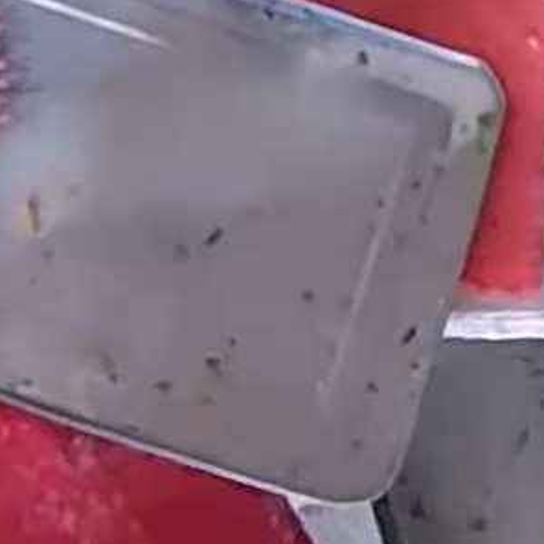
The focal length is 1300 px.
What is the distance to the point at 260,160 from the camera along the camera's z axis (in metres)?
0.620

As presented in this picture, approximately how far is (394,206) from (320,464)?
0.130 metres

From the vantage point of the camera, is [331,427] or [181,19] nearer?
[331,427]

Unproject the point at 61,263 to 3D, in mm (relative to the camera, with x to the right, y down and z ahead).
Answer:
(-98, -4, 600)

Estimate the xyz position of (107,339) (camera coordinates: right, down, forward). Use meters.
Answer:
(-0.074, 0.030, 0.582)

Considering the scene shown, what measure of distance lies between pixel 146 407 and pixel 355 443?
9.2cm

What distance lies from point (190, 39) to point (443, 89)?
12.6 cm

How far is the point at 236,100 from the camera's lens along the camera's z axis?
0.629 metres

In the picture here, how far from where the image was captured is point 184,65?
63.5 centimetres

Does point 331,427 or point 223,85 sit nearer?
point 331,427

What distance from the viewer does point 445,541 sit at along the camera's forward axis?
2.801 ft

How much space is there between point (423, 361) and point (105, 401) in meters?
0.141

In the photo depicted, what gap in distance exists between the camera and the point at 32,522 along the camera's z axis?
0.582 metres

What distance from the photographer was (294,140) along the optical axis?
624mm

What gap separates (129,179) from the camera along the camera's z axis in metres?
0.613

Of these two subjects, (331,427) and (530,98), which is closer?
(331,427)

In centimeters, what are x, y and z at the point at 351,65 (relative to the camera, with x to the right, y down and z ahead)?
(3.9, -10.2, 64.1)

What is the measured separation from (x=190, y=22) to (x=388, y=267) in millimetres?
159

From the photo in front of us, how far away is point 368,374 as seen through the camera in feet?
1.904

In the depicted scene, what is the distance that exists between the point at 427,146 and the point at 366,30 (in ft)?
0.221

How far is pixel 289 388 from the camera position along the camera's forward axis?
1.895ft
